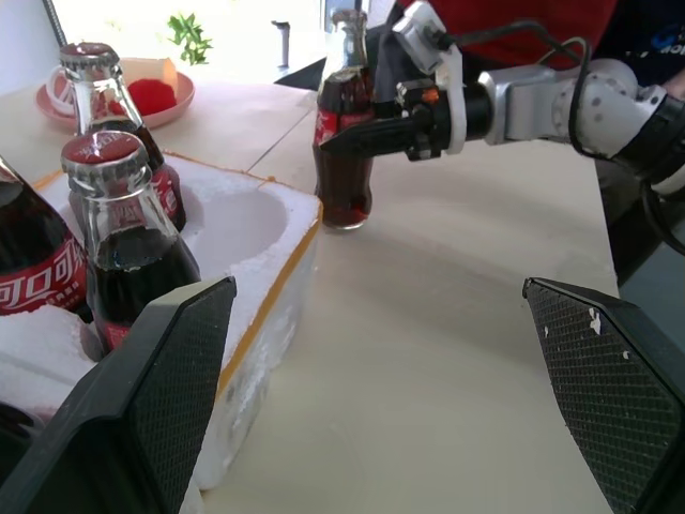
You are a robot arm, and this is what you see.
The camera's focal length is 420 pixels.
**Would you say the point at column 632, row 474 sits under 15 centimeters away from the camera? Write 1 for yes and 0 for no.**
1

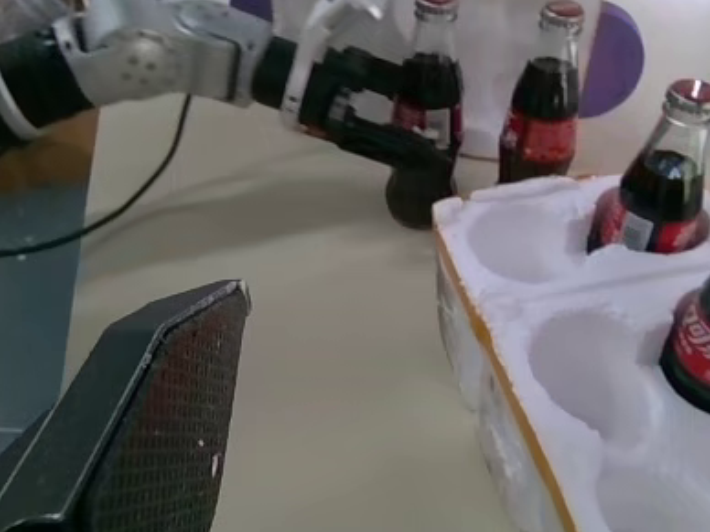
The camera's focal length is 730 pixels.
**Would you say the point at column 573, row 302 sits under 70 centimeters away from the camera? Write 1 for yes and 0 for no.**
1

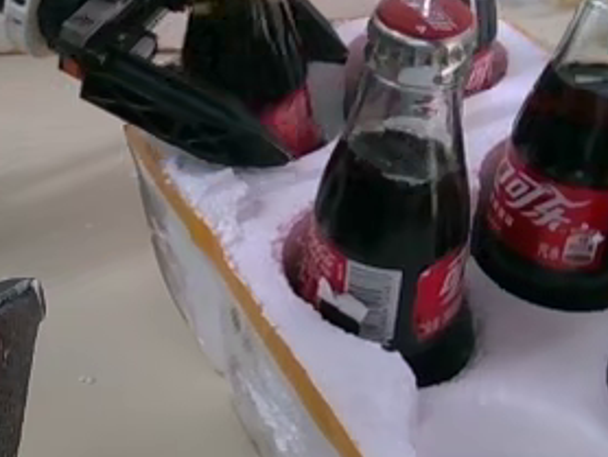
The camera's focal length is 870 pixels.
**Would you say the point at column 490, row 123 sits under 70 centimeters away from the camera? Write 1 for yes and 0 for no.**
1

